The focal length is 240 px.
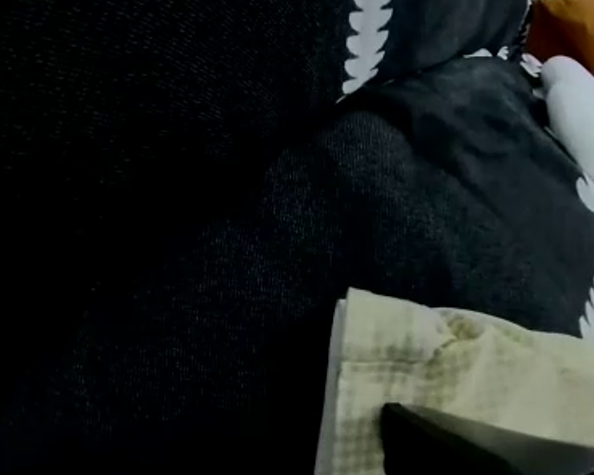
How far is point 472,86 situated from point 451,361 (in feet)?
0.88

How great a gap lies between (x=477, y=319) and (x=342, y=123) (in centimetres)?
15.2

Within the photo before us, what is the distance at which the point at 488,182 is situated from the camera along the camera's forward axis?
0.15m

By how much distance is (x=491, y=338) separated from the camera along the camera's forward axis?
94 mm

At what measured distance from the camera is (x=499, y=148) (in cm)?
17.1

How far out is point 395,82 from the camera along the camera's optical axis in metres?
0.19

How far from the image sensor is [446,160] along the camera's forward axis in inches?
6.38

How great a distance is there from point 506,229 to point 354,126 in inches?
5.13

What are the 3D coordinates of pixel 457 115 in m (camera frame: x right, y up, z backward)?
(0.133, 0.112, -0.179)

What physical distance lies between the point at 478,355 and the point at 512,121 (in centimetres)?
23.6

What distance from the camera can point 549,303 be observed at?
4.58 inches

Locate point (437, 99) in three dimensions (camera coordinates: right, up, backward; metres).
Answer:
(0.116, 0.126, -0.185)

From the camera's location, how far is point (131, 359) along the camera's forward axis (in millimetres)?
100

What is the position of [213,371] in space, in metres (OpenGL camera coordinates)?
(-0.041, -0.061, -0.101)

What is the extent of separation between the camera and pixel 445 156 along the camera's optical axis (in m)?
0.16

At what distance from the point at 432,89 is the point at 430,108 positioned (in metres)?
0.03

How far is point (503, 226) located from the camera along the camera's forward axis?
140 mm
